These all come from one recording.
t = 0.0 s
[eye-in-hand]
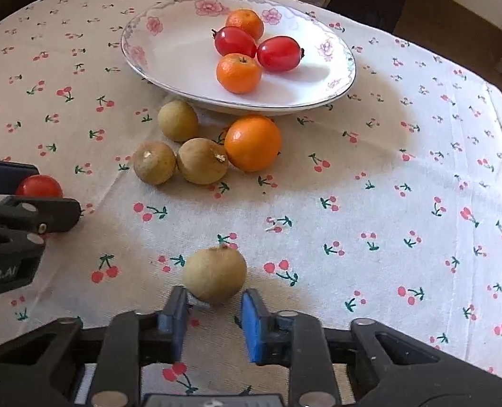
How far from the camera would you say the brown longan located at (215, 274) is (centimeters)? 13.8 cm
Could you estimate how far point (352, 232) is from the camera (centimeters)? 20.7 cm
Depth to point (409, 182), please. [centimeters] 23.8 cm
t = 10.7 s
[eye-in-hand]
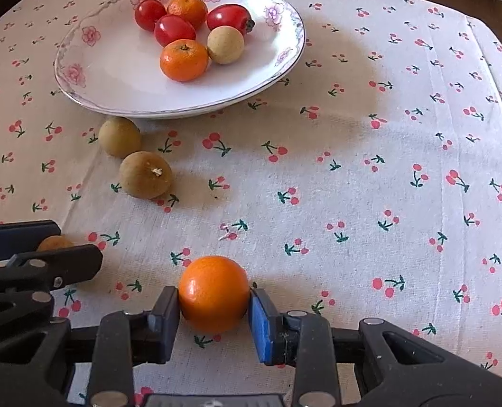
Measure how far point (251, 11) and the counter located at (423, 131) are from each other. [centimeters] 17.0 cm
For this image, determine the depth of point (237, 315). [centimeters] 13.4 cm
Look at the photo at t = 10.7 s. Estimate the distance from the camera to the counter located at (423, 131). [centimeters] 22.2 cm
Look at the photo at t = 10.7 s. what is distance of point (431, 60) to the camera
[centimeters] 26.6 cm
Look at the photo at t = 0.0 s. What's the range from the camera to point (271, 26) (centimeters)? 31.2 cm
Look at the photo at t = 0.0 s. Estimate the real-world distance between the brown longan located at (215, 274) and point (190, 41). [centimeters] 23.0 cm
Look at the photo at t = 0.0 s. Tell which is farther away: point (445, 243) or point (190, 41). point (190, 41)
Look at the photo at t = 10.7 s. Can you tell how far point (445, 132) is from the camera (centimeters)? 22.4 cm
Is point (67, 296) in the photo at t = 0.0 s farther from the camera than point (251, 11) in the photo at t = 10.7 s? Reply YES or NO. NO
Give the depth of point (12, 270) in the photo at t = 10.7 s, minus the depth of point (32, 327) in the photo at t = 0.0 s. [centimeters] -3.5 cm
